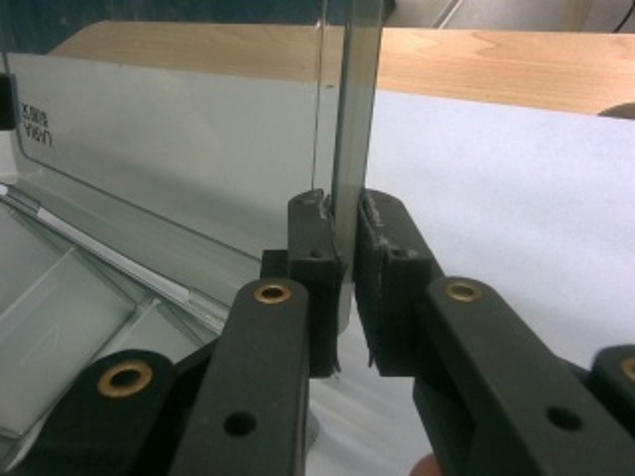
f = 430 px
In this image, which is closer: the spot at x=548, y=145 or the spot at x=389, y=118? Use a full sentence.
When the spot at x=548, y=145 and the spot at x=389, y=118 are compared by distance to the camera, the closer is the spot at x=548, y=145.
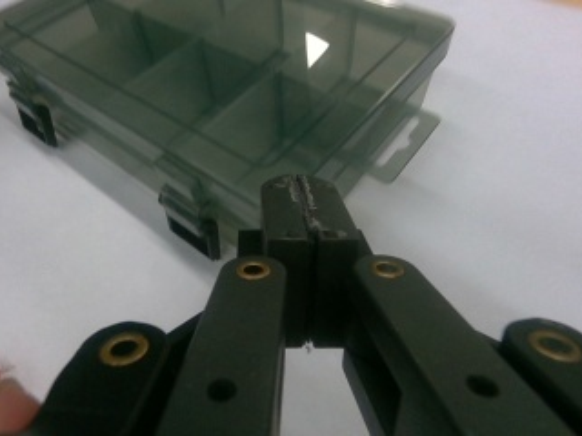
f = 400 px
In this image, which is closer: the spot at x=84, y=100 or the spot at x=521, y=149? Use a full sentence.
When the spot at x=84, y=100 and the spot at x=521, y=149 are compared by distance to the camera, the closer is the spot at x=84, y=100.
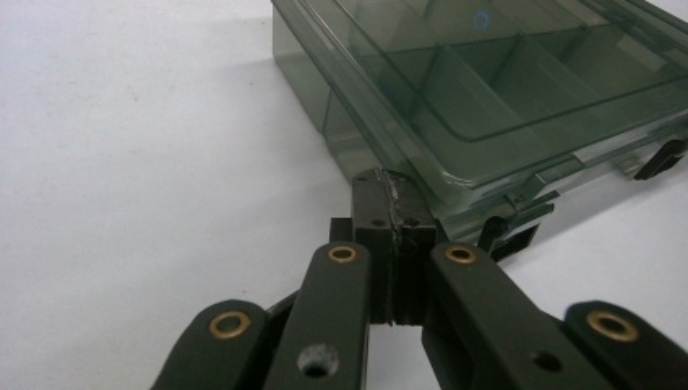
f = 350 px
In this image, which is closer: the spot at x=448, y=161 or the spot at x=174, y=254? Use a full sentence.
When the spot at x=448, y=161 and the spot at x=174, y=254 are compared by distance to the camera, the closer is the spot at x=448, y=161.
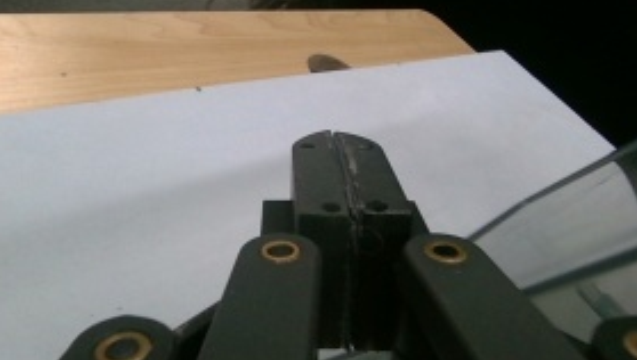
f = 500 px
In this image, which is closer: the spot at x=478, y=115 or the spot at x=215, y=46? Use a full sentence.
When the spot at x=478, y=115 and the spot at x=215, y=46 are compared by distance to the camera, the closer is the spot at x=215, y=46.
